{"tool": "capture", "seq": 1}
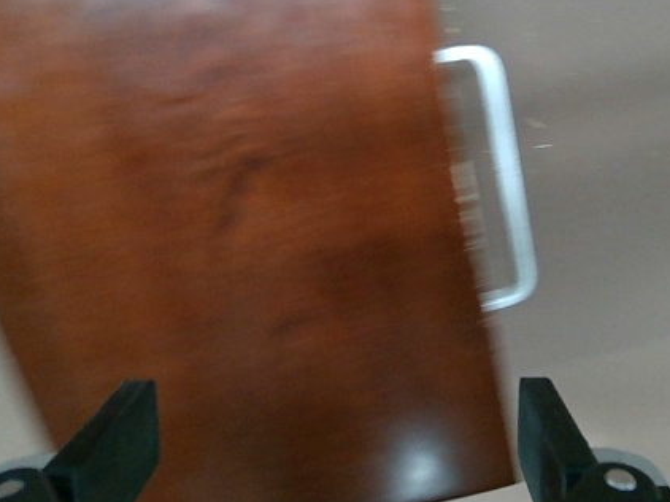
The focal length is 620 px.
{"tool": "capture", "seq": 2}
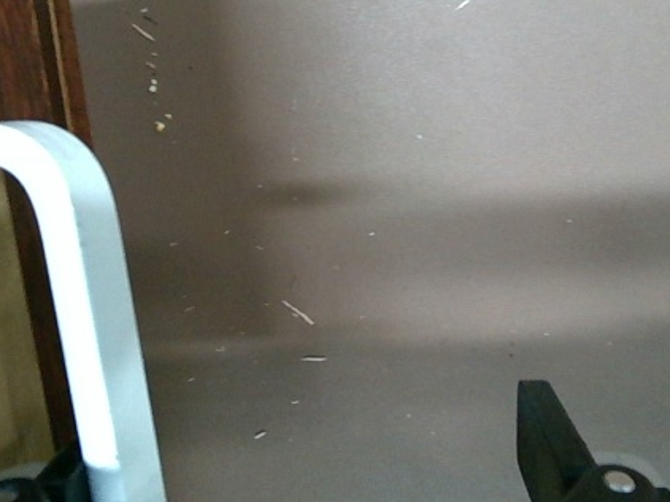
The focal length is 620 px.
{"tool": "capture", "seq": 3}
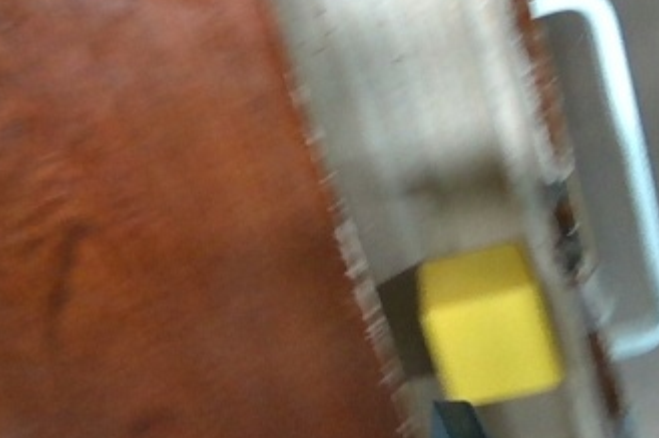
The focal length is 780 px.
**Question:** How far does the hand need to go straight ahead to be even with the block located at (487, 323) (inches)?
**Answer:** approximately 6.1 inches

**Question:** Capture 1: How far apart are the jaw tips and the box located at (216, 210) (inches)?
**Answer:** approximately 6.5 inches

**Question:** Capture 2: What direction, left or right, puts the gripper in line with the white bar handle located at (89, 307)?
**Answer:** left

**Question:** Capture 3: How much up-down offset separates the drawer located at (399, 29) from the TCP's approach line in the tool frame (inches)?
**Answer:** 3.7 inches up

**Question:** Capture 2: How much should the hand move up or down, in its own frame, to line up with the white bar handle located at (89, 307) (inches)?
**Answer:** 1.7 inches up

